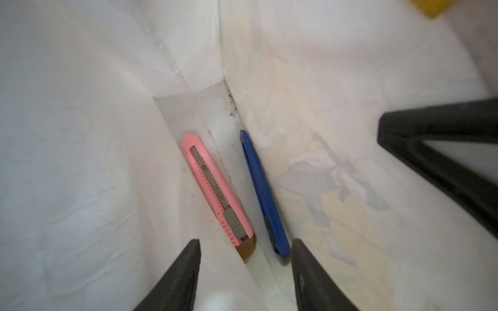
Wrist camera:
Where along the depth axis is the pink art knife seen at (x=216, y=188), counting from the camera? Use cm. Round it. Leave out the unit.
22
Are the gripper and the pink art knife seen at (x=216, y=188) aligned to within 4cm?
no
